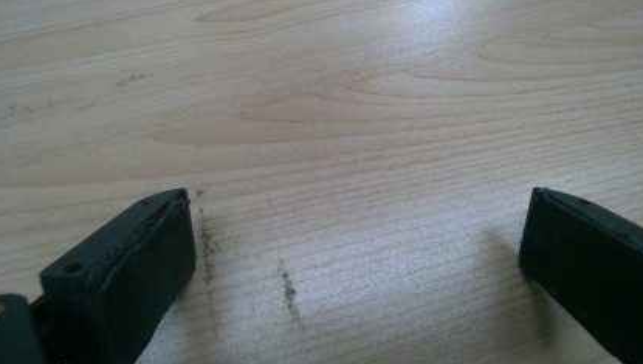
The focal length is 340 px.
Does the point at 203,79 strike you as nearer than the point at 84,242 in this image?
No

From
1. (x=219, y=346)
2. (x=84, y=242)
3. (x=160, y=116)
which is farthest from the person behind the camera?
(x=160, y=116)

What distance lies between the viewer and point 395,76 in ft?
0.412

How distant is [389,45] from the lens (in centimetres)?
13.3

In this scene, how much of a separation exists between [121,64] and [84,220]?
2.51 inches

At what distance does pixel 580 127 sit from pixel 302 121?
0.097 m

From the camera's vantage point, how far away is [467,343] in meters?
0.087

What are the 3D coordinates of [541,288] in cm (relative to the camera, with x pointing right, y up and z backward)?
(6.2, -3.0, -9.4)

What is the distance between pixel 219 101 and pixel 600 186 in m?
0.130

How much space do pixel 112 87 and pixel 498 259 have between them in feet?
0.470

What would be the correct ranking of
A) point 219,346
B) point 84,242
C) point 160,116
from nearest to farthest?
1. point 84,242
2. point 219,346
3. point 160,116

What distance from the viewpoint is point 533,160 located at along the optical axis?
4.37 inches

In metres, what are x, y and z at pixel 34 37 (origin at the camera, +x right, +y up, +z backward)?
(-0.116, 0.058, -0.134)

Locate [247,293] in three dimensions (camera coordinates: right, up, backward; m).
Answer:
(-0.020, -0.031, -0.092)

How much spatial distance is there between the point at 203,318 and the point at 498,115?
4.55 inches

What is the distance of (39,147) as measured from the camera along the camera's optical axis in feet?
0.365

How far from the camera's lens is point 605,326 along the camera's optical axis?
64mm

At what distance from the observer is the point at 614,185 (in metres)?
0.107

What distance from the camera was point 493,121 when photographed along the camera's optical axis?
11.8cm

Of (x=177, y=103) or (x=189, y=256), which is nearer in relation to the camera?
(x=189, y=256)

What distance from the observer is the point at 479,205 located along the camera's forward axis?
0.342 ft

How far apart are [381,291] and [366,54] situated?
89 mm

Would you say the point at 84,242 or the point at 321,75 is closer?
the point at 84,242
